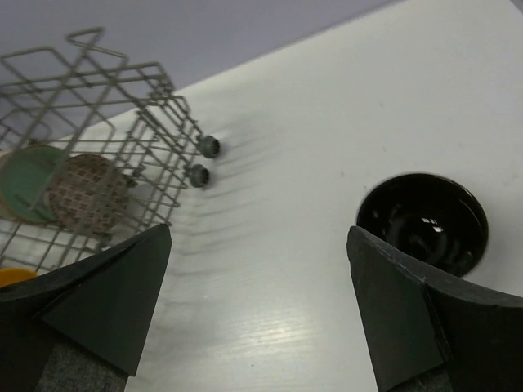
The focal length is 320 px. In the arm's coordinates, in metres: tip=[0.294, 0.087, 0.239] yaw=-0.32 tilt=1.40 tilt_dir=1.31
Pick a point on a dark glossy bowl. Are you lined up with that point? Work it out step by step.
Dark glossy bowl: pixel (422, 220)
Going straight down, the gripper lands at: (347, 312)
Gap right in the picture ≈ 0.091 m
Gap up in the picture ≈ 0.084 m
Picture right, in the arm's axes = (cos(yaw), sin(yaw)) = (cos(-0.32), sin(-0.32)) = (0.949, -0.315)
Picture up, in the arm's axes = (-sin(yaw), cos(yaw)) = (0.315, 0.949)
Move = gap right * picture right + gap up * picture up = 0.091 * (0.949, -0.315) + 0.084 * (0.315, 0.949) = (0.113, 0.051) m
Target = tip + move = (0.294, 0.087) + (0.113, 0.051) = (0.407, 0.138) m
Length of the move = sqrt(0.113^2 + 0.051^2) = 0.124 m
Lined up (within 0.02 m)? 0.124 >= 0.02, so no
